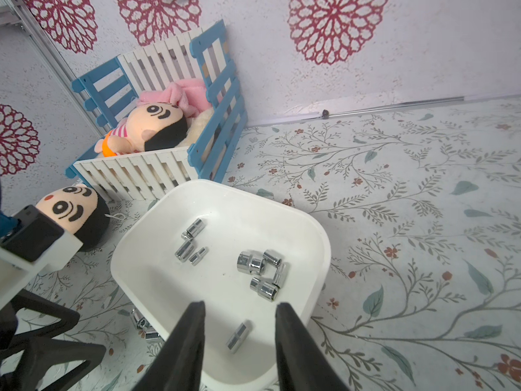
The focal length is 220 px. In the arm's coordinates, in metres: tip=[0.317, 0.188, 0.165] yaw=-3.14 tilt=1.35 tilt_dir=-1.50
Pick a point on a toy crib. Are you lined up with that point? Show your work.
Toy crib: pixel (142, 175)
Where the gripper would land if lowered straight down: (276, 373)
Gap right in the image ≈ -0.222 m
Gap up in the image ≈ 0.295 m
Image right, in the arm's axes = (cos(yaw), sin(yaw)) = (cos(-3.14), sin(-3.14)) = (-1.000, -0.002)
Image up, in the arm's axes = (-sin(yaw), cos(yaw)) = (0.002, -1.000)
Move = gap right × image right + gap up × image up = -0.222 × (-1.000, -0.002) + 0.295 × (0.002, -1.000) = (0.223, -0.295) m
New position = tip + move = (0.317, 0.188) + (0.223, -0.295) = (0.540, -0.107) m
Length of the move = √(0.223² + (-0.295)²) = 0.370 m
Lined up (within 0.02 m)? 0.370 ≥ 0.02, so no
